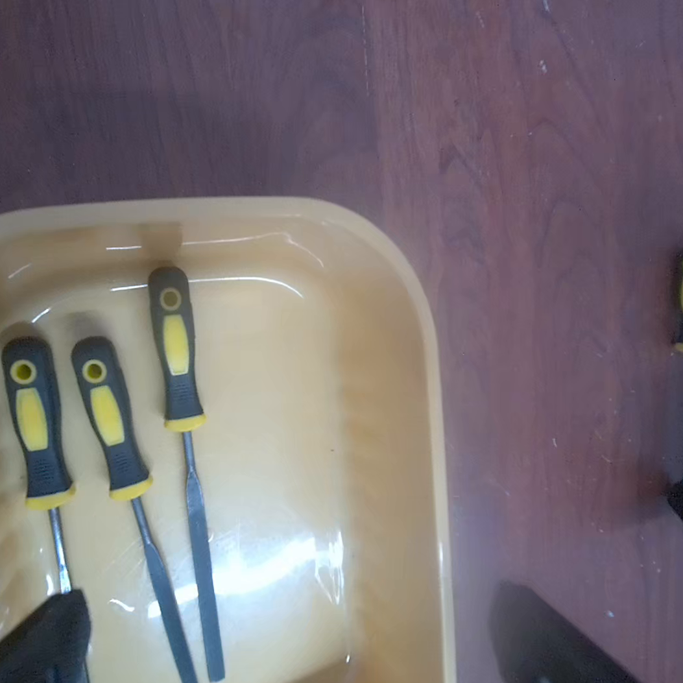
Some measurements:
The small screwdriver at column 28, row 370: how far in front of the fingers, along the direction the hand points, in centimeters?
about 8 centimeters
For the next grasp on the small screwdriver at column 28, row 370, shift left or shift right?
left
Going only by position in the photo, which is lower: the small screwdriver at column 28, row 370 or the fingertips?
the fingertips
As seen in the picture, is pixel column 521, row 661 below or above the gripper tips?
below
